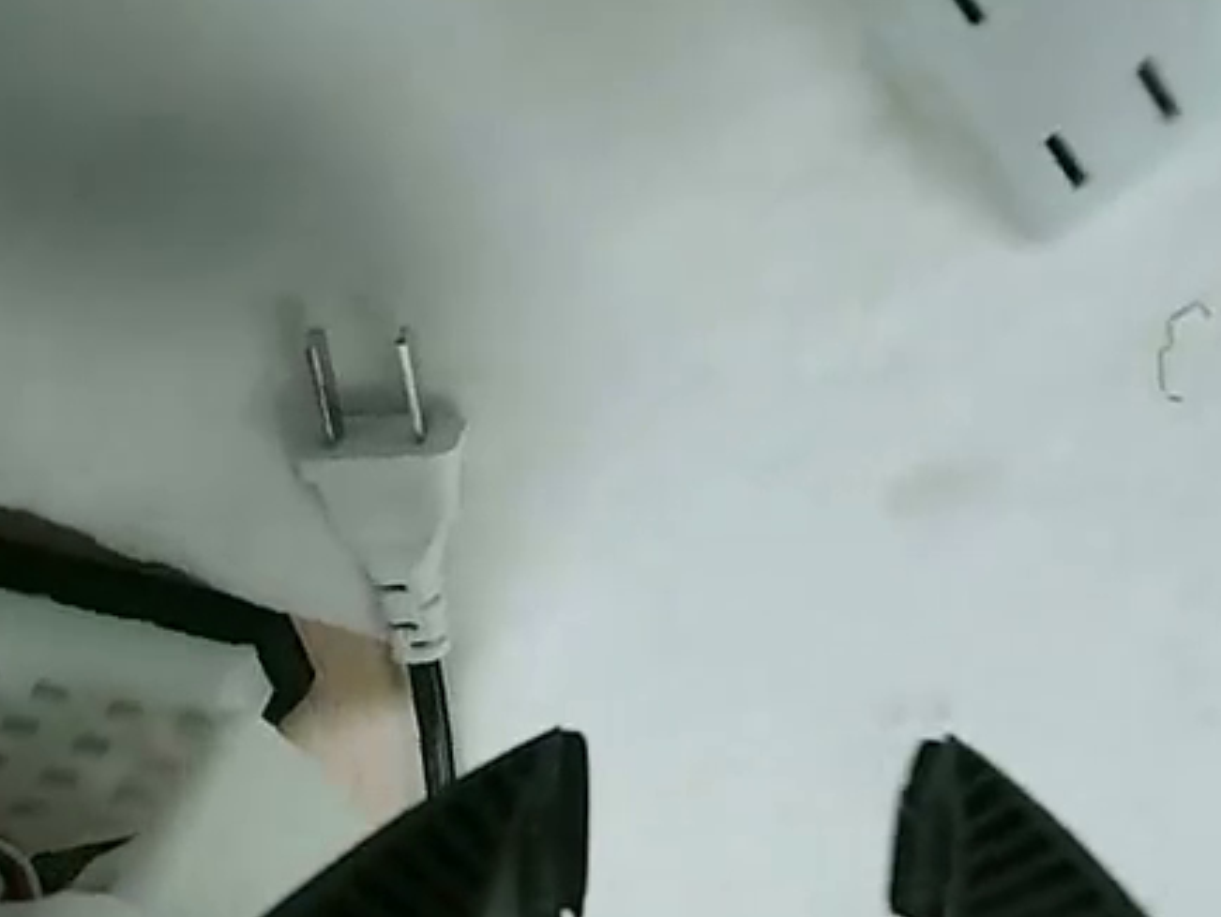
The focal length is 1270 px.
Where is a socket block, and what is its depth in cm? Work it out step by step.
Position in the image: (1042, 66)
Edge pixels: (881, 87), (1213, 87)
Size in pixels = 1213 - 881 = 332 px
Real size ≈ 4.6 cm
Distance = focal length * real size / size in pixels = 1270 * 4.6 / 332 = 17.6 cm
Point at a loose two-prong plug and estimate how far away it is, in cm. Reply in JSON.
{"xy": [378, 468], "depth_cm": 18.9}
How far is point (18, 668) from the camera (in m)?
0.19
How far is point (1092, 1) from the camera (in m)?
0.17
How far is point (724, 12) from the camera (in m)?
0.17
